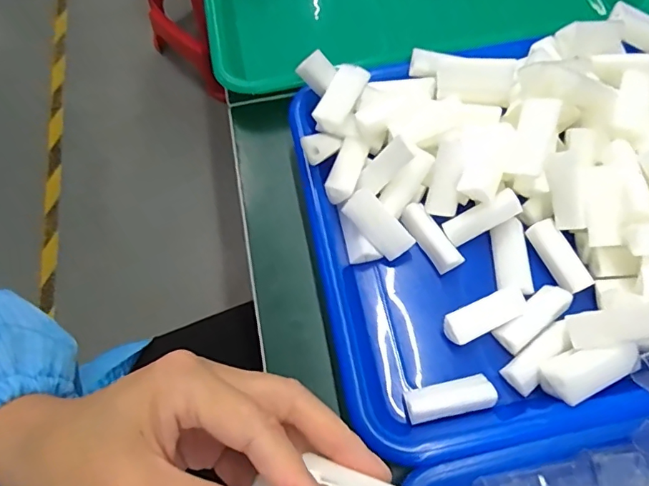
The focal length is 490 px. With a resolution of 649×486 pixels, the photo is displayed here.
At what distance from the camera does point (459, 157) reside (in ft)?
0.979

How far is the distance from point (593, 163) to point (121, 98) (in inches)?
48.63

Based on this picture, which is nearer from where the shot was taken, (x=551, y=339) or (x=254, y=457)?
(x=254, y=457)

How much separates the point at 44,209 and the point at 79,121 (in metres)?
0.268

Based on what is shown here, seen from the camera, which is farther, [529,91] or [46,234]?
[46,234]

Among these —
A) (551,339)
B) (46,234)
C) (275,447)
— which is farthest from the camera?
(46,234)

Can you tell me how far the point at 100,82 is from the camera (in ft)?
4.160

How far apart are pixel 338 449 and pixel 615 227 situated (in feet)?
0.647

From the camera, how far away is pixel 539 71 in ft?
0.920

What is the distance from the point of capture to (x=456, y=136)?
302 mm

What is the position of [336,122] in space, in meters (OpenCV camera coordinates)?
(0.008, -0.078, 0.312)

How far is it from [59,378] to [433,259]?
0.712ft

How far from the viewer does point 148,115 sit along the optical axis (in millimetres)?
1217

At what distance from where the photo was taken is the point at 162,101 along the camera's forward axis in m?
1.223

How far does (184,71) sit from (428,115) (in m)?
1.081

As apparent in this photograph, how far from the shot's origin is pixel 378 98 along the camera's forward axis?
0.315m

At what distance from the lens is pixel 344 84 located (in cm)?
31.5

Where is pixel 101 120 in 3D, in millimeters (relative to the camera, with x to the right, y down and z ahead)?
(-572, -315, 1237)

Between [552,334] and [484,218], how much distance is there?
0.076 meters

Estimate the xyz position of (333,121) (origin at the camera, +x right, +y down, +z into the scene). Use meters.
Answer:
(0.006, -0.078, 0.311)

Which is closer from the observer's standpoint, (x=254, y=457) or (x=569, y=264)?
(x=254, y=457)

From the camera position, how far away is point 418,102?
31.1 centimetres

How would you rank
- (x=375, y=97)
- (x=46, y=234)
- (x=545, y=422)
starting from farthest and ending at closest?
(x=46, y=234)
(x=375, y=97)
(x=545, y=422)
